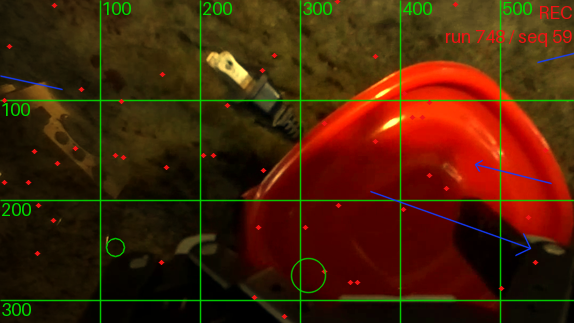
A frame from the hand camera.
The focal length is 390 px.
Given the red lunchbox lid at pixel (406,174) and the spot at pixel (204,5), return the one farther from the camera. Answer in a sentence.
Of the two, the red lunchbox lid at pixel (406,174) and the spot at pixel (204,5), the farther is the red lunchbox lid at pixel (406,174).
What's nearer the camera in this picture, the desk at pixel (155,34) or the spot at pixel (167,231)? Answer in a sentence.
Between the desk at pixel (155,34) and the spot at pixel (167,231), the lens is nearest to the desk at pixel (155,34).
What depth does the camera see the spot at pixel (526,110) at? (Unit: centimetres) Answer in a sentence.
The spot at pixel (526,110) is at a depth of 20.3 cm.
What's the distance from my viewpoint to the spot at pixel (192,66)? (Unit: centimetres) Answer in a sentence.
The spot at pixel (192,66) appears at a camera distance of 18.2 cm.
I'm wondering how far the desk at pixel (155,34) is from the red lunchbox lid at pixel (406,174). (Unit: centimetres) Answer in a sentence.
The estimated distance from the desk at pixel (155,34) to the red lunchbox lid at pixel (406,174) is 13.8 cm.
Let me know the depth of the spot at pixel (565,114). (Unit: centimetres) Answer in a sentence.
The camera is separated from the spot at pixel (565,114) by 20.6 cm.
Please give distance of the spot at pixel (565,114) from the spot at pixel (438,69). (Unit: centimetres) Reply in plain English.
Straight-line distance, the spot at pixel (565,114) to the spot at pixel (438,69): 8.1 cm.
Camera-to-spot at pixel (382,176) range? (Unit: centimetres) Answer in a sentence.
Looking through the camera, the spot at pixel (382,176) is about 20.1 cm away.
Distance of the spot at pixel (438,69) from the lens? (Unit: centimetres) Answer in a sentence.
The depth of the spot at pixel (438,69) is 18.0 cm.
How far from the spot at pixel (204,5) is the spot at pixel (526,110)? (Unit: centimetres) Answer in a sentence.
Taking depth into account, the spot at pixel (526,110) and the spot at pixel (204,5) are 16.7 cm apart.
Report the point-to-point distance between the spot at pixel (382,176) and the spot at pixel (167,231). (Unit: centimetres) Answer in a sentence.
Measured in 3D, the distance from the spot at pixel (382,176) to the spot at pixel (167,231) is 11.9 cm.
